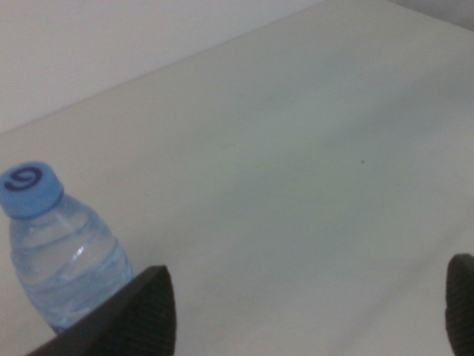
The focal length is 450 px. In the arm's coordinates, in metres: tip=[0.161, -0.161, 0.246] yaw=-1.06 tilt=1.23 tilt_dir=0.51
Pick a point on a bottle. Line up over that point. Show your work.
Bottle: at (60, 251)
Spot straight below the gripper: below the image
Offset right in the image: about -0.143 m
Offset up in the image: about 0.102 m
Image right, in the arm's axes = (cos(yaw), sin(yaw)) = (cos(-1.06), sin(-1.06)) = (0.489, -0.872)
Image up, in the arm's axes = (-sin(yaw), cos(yaw)) = (0.872, 0.489)
Move = offset right * image right + offset up * image up = -0.143 * (0.489, -0.872) + 0.102 * (0.872, 0.489) = (0.019, 0.175) m
Goal = tip + move = (0.161, -0.161) + (0.019, 0.175) = (0.180, 0.014) m
Length of the move = sqrt(0.019^2 + 0.175^2) = 0.176 m
Already lined up (within 0.02 m)? 0.176 >= 0.02, so no
